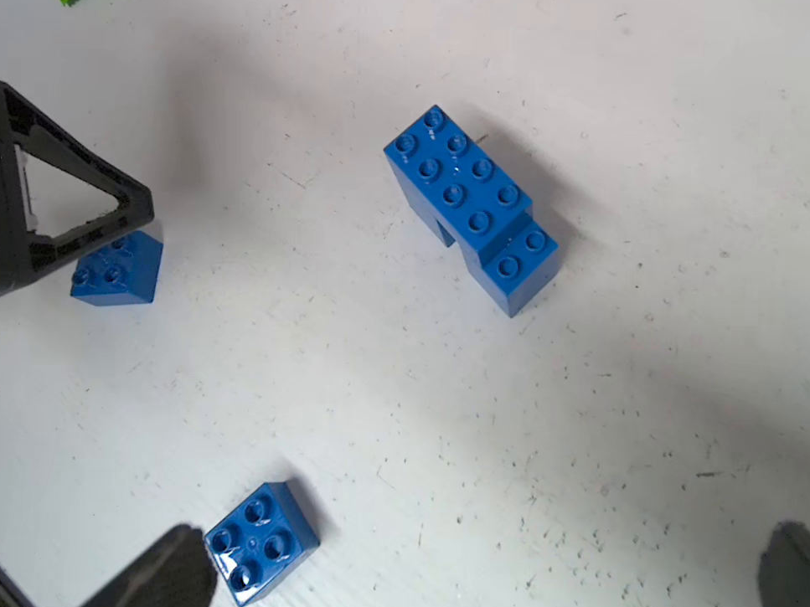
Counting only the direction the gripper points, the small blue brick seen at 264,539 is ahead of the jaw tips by 0.09 m.
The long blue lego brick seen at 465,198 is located 0.16 m from the end effector's fingertips.
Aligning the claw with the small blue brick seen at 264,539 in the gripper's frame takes 0.09 m to the left and 0.12 m down.
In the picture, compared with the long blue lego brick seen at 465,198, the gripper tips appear lower.
